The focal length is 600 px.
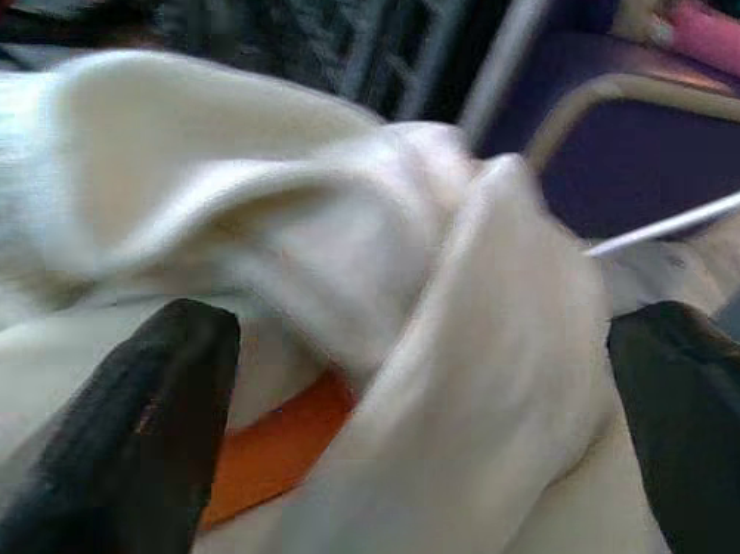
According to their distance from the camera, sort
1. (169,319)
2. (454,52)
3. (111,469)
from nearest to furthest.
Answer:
(111,469) < (169,319) < (454,52)

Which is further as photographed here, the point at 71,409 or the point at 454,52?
the point at 454,52

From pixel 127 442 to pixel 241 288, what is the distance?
0.125 feet

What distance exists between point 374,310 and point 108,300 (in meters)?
0.044

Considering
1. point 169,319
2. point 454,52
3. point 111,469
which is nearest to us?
point 111,469

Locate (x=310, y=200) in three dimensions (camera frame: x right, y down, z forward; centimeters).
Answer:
(-1.0, -1.3, 10.1)

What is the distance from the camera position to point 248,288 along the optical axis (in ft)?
0.322

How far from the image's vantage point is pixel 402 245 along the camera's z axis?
0.098 m

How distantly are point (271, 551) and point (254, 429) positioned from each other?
0.024 meters

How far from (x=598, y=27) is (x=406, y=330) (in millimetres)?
999

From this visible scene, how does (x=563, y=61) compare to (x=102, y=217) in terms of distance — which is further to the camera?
(x=563, y=61)

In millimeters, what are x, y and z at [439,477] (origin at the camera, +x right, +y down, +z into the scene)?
(11, 33, 99)

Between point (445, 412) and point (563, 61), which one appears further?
point (563, 61)

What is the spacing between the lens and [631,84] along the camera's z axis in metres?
0.888

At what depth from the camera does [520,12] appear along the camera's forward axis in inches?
34.44

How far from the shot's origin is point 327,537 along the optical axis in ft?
0.307

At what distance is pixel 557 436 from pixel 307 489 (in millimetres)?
45

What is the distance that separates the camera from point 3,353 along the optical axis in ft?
0.332

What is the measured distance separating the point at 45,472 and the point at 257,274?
0.045 meters

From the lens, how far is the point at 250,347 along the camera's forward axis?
0.102 metres

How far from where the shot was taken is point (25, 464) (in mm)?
62

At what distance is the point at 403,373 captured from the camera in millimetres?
92

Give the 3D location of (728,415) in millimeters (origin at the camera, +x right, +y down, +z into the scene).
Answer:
(43, 17, 70)
